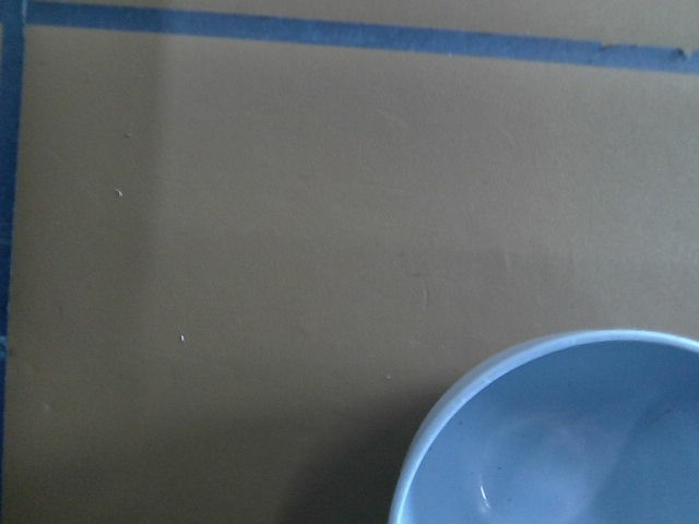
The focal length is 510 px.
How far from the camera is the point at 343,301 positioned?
0.670ft

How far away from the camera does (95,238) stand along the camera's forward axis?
20.4 centimetres

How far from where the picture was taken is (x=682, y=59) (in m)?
0.199

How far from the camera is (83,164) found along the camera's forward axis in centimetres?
20.3

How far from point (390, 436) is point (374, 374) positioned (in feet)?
0.085

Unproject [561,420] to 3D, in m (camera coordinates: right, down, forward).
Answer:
(0.081, 0.060, 0.195)

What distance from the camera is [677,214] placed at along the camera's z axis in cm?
20.1

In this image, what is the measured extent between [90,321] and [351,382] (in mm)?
109

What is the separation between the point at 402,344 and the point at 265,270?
6.3 cm

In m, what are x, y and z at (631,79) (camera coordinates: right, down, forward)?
(0.111, -0.073, 0.199)

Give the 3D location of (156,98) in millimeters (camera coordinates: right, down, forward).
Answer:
(-77, -66, 202)

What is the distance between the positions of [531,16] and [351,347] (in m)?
0.149

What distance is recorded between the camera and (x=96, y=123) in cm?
20.3

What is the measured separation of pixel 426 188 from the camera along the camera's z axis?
202 millimetres

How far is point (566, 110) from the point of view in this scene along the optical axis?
0.200 metres

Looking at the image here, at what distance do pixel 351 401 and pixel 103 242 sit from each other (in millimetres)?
119

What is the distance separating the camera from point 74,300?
8.09 inches

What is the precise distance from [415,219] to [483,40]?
7.5cm
